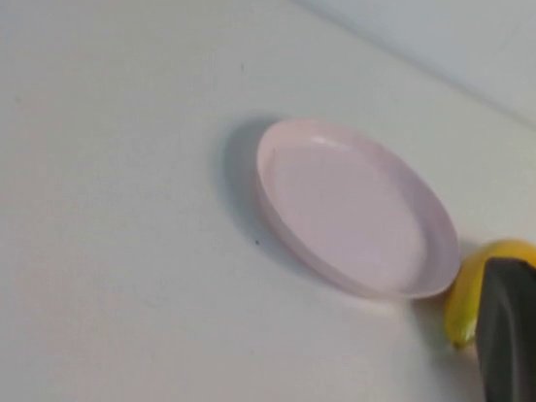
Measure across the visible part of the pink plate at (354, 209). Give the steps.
Real size ≈ 17.6 cm
Opposite edges: (258, 143), (452, 282)
Size in the image = √((452 - 258)² + (282 - 143)²) = 239 px
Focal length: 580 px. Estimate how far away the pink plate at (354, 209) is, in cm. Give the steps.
Distance from the camera = focal length · real size / size in the image = 580 · 17.6 / 239 = 42.7 cm
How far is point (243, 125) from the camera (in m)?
0.48
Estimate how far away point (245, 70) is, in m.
0.55
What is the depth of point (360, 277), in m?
0.41
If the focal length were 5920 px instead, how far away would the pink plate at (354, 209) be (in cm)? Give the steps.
Distance from the camera = focal length · real size / size in the image = 5920 · 17.6 / 239 = 435.9 cm
